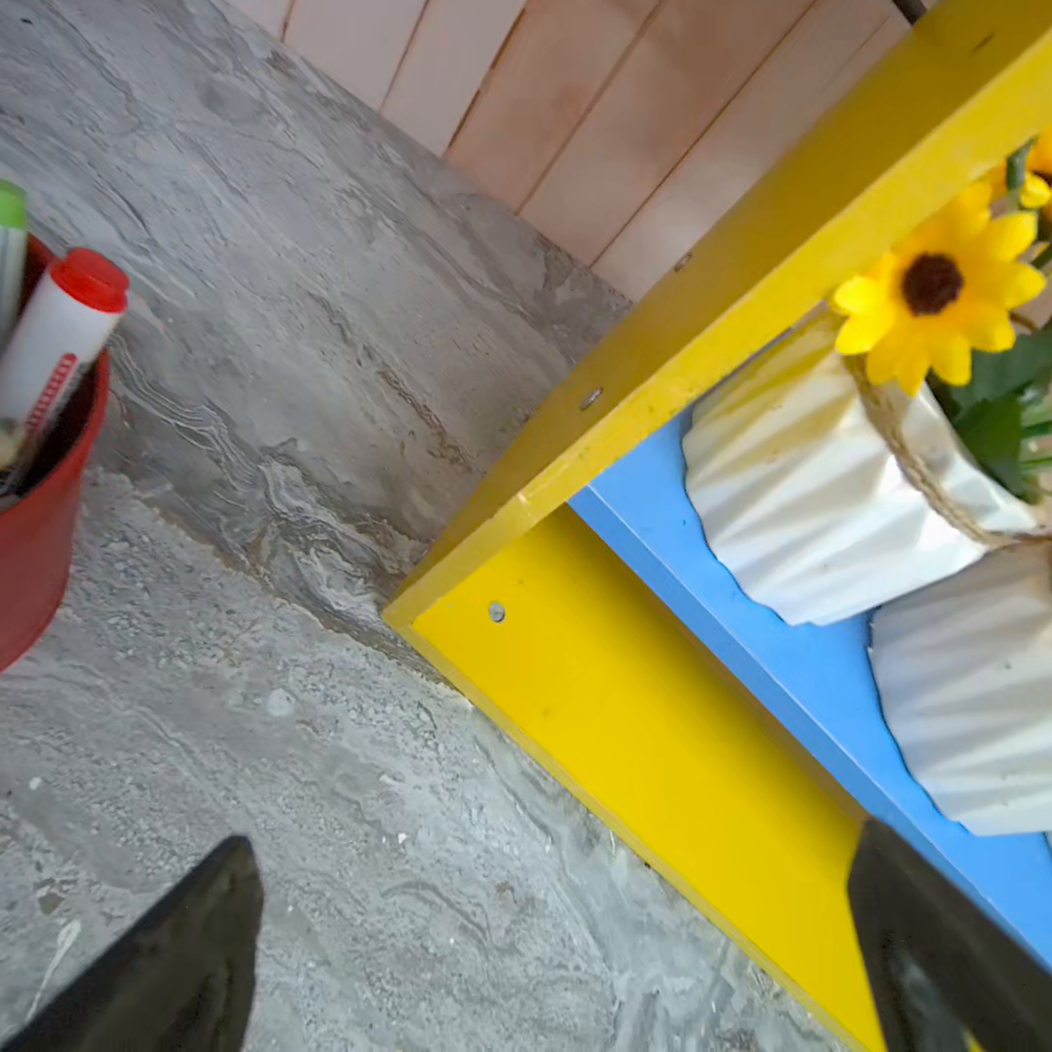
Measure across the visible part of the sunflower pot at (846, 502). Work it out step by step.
Physical span ≈ 7.8 cm
Edge pixels: (731, 572), (940, 408)
Span in the image = √((940 − 731)² + (572 − 408)²) = 266 px
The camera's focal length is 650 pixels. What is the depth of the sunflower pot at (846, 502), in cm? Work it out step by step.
Depth = focal length × physical span ÷ span in the image = 650 × 7.8 ÷ 266 = 19.1 cm
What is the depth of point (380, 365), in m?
0.357
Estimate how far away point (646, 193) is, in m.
0.480
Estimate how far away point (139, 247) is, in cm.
30.4
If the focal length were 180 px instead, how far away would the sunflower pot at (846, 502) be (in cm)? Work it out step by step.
Depth = focal length × physical span ÷ span in the image = 180 × 7.8 ÷ 266 = 5.3 cm
